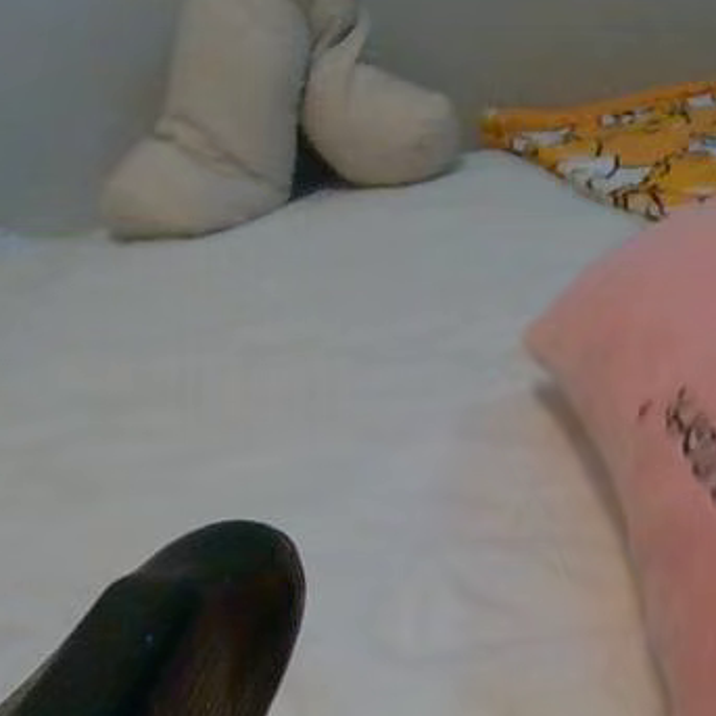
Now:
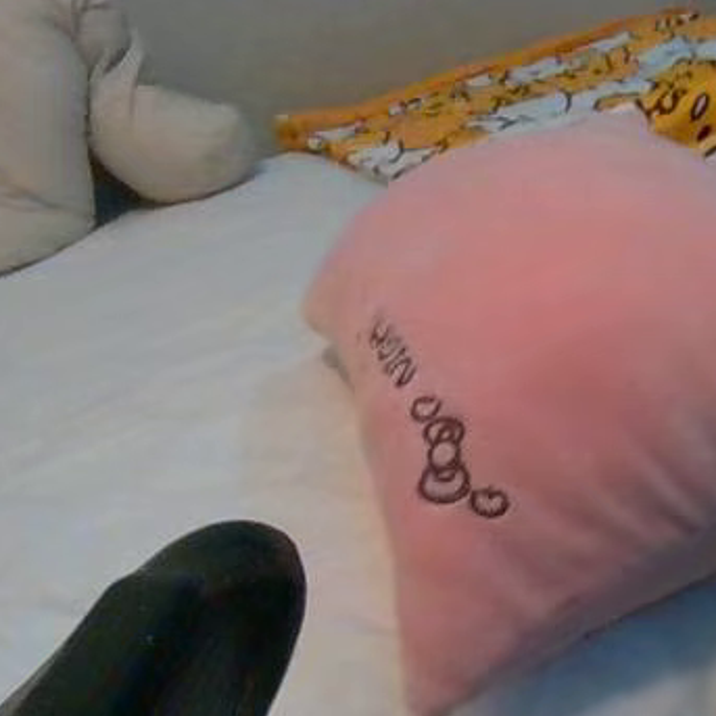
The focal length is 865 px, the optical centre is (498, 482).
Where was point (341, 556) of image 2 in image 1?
[564, 657]
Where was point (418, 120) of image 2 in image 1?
[634, 135]
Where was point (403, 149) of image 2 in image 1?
[619, 165]
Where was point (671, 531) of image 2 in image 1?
out of view
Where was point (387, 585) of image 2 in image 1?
[622, 711]
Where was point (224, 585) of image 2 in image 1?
on the gripper
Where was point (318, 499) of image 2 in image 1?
[534, 573]
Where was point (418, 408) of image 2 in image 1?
out of view
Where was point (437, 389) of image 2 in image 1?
out of view
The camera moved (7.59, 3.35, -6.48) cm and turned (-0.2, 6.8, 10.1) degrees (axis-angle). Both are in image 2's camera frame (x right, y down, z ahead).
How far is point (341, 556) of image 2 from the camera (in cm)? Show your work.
Same point in image 1: (564, 657)
Lens distortion: small
Without the rotation = (564, 657) rotated by (0.2, -6.8, -10.1) degrees = (491, 648)
Shift in x = 491 - 341 = 150 px
Pixels from centre = 491 - 498 = -7 px
Depth = (focal length * move right - pixels from centre * move ahead) / shift = (865 * 7.59 - (-7) * (-6.48)) / 150 = (6565.35 - 45.36) / 150 = 6519.99 / 150 = 43.5 cm
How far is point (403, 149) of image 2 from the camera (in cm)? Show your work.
Same point in image 1: (619, 165)
Lens distortion: small
Without the rotation = (619, 165) rotated by (0.2, -6.8, -10.1) degrees = (459, 156)
Shift in x = 459 - 403 = 56 px
Pixels from centre = 459 - 498 = -39 px
Depth = (focal length * move right - pixels from centre * move ahead) / shift = (865 * 7.59 - (-39) * (-6.48)) / 56 = (6565.35 - 252.72) / 56 = 6312.63 / 56 = 112.7 cm
